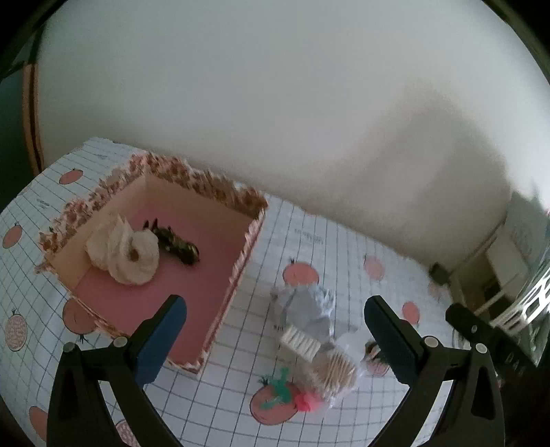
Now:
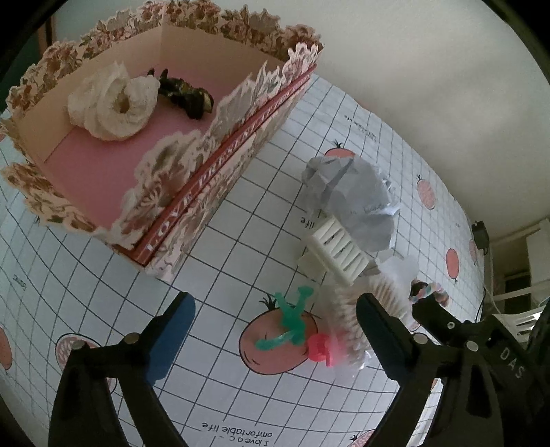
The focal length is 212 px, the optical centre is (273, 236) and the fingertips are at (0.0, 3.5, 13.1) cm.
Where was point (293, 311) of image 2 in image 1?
[279, 383]
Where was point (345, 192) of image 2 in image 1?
[295, 309]
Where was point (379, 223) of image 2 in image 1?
[321, 322]
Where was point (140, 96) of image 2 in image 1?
[146, 250]
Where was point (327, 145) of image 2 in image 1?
[284, 263]
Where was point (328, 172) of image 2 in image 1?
[283, 299]
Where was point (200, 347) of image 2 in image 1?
[226, 415]
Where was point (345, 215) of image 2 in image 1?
[298, 322]
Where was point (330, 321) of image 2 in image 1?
[305, 385]
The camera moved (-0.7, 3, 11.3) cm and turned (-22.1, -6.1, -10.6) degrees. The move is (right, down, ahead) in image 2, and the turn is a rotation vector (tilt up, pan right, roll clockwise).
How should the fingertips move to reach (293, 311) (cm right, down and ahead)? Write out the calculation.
Match in image 1: (279, 383)
Lens distortion: too large to triangulate
Depth: about 17.8 cm
Right of the camera: about 1.7 cm
Down from the camera: about 6.6 cm
Offset = (right, down, depth) - fingertips = (1.7, 6.6, 17.8) - (0.0, 3.5, 13.1) = (1.7, 3.1, 4.7) cm
Is that point where the fingertips would close? no
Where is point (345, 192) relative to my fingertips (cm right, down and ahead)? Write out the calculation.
Match in image 1: (295, 309)
Lens distortion: too large to triangulate
Depth: about 15.1 cm
Right of the camera: about 5.4 cm
Down from the camera: about -3.3 cm
Offset = (right, down, depth) - fingertips = (5.4, -3.3, 15.1) - (0.0, 3.5, 13.1) = (5.4, -6.8, 2.0) cm
Is that point where the fingertips would close? no
